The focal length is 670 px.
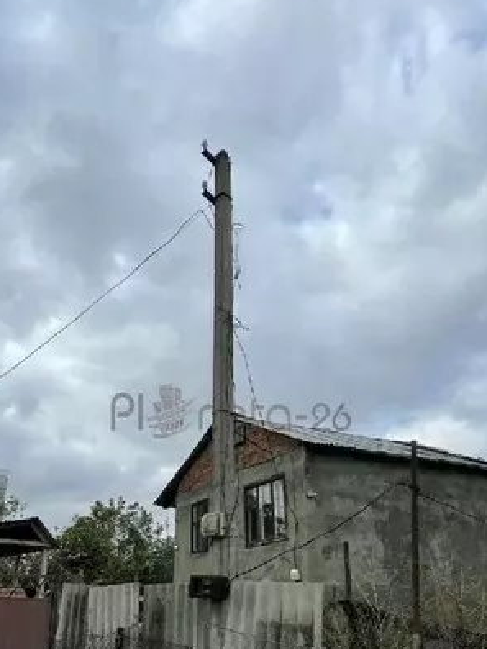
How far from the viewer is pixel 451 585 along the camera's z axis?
7.19 metres

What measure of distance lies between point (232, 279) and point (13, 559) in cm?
1865

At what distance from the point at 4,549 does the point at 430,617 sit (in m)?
17.5

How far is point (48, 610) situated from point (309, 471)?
241 inches

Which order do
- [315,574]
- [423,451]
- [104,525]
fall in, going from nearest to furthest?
1. [315,574]
2. [423,451]
3. [104,525]

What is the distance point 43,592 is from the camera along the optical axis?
9.64 metres

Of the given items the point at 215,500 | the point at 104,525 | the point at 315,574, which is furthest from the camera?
the point at 104,525

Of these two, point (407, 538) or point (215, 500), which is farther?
point (407, 538)

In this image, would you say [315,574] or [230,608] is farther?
[315,574]

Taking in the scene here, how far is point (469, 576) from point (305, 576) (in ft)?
10.5

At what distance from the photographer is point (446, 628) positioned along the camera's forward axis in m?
4.98

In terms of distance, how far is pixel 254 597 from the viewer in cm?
519

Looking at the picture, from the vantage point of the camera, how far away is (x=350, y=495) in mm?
13225

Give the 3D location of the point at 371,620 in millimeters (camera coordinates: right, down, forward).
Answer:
(928, 2156, 4582)

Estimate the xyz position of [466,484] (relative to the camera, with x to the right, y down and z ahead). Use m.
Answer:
(4.88, 3.58, 14.36)

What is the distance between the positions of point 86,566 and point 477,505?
1685 centimetres

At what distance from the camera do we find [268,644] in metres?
4.84

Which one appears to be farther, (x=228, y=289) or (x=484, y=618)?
(x=228, y=289)

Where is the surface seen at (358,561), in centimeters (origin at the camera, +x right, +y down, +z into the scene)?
(224, 467, 1252)

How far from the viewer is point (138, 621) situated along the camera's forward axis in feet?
22.0

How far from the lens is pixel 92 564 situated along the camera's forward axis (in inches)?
1010

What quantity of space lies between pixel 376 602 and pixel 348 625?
46 centimetres

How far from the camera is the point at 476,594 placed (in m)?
6.87
